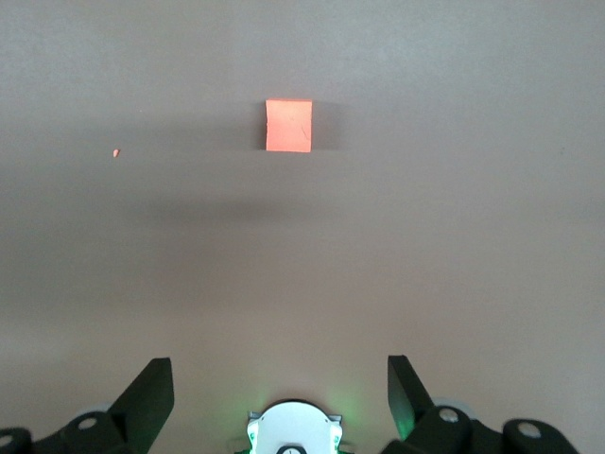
How wide does the hand have to open to take the orange block?

The estimated width of the orange block is 0.058 meters.

Find the depth of the orange block.

Along the camera's viewing axis, the orange block is 0.488 meters out.

